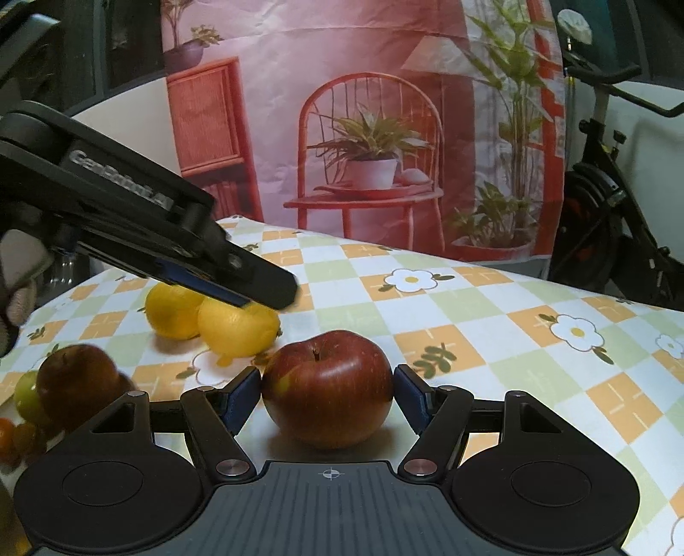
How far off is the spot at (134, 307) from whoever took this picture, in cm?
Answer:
33.5 cm
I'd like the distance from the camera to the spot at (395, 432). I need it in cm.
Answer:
16.8 cm
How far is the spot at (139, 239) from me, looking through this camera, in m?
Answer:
0.087 m
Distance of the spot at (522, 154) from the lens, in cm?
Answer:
80.4 cm
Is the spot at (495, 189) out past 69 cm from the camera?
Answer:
yes
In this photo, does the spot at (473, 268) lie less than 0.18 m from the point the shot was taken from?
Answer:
no
